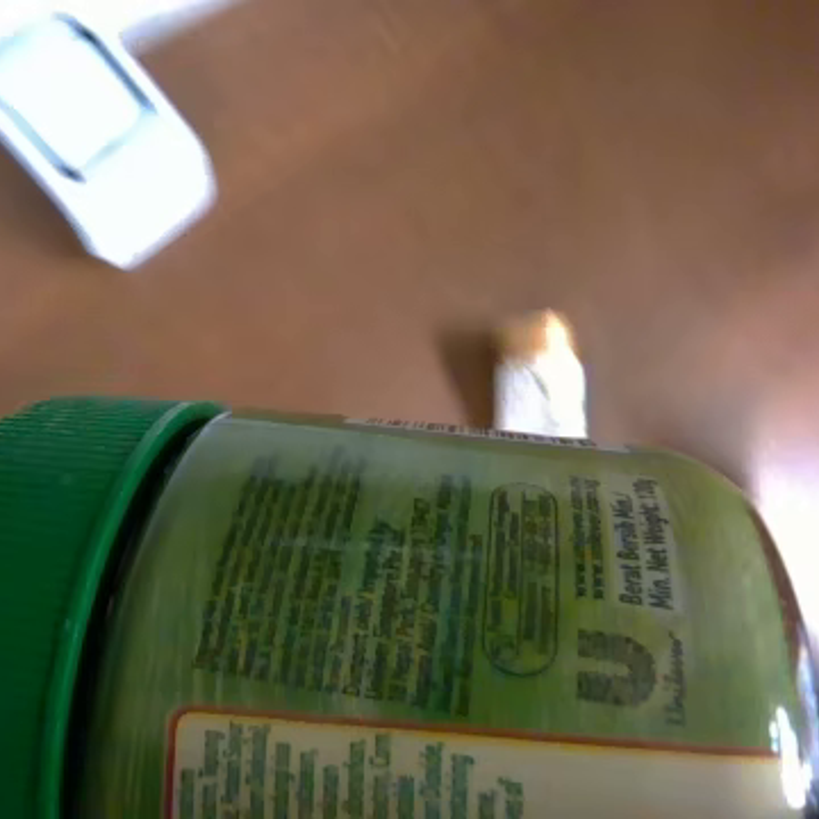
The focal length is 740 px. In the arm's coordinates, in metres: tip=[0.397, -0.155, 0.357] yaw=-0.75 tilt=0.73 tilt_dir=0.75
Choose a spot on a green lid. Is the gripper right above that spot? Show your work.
Green lid: pixel (12, 615)
Where the gripper would land: (299, 671)
Gap right in the image ≈ -0.028 m
Gap up in the image ≈ 0.007 m
Image right, in the arm's axes = (cos(yaw), sin(yaw)) = (cos(-0.75), sin(-0.75)) = (0.732, -0.682)
Image up, in the arm's axes = (-sin(yaw), cos(yaw)) = (0.682, 0.732)
Move = gap right × image right + gap up × image up = -0.028 × (0.732, -0.682) + 0.007 × (0.682, 0.732) = (-0.016, 0.024) m
New position = tip + move = (0.397, -0.155) + (-0.016, 0.024) = (0.381, -0.131) m
Length of the move = √((-0.016)² + 0.024²) = 0.029 m
Lined up (within 0.02 m)? 0.029 ≥ 0.02, so no
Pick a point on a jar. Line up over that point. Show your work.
Jar: pixel (485, 615)
Where the gripper would land: (299, 671)
Gap right in the image ≈ 0.015 m
Gap up in the image ≈ 0.007 m
Image right, in the arm's axes = (cos(yaw), sin(yaw)) = (cos(-0.75), sin(-0.75)) = (0.732, -0.682)
Image up, in the arm's axes = (-sin(yaw), cos(yaw)) = (0.682, 0.732)
Move = gap right × image right + gap up × image up = 0.015 × (0.732, -0.682) + 0.007 × (0.682, 0.732) = (0.016, -0.005) m
New position = tip + move = (0.397, -0.155) + (0.016, -0.005) = (0.413, -0.160) m
Length of the move = √(0.016² + (-0.005)²) = 0.017 m
Lined up already (within 0.02 m)? 0.017 < 0.02, so yes
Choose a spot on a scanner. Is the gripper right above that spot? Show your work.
Scanner: pixel (87, 137)
Where the gripper would land: (299, 671)
Gap right in the image ≈ -0.114 m
Gap up in the image ≈ 0.286 m
Image right, in the arm's axes = (cos(yaw), sin(yaw)) = (cos(-0.75), sin(-0.75)) = (0.732, -0.682)
Image up, in the arm's axes = (-sin(yaw), cos(yaw)) = (0.682, 0.732)
Move = gap right × image right + gap up × image up = -0.114 × (0.732, -0.682) + 0.286 × (0.682, 0.732) = (0.112, 0.287) m
New position = tip + move = (0.397, -0.155) + (0.112, 0.287) = (0.509, 0.132) m
Length of the move = √(0.112² + 0.287²) = 0.308 m
Lined up (within 0.02 m)? 0.308 ≥ 0.02, so no
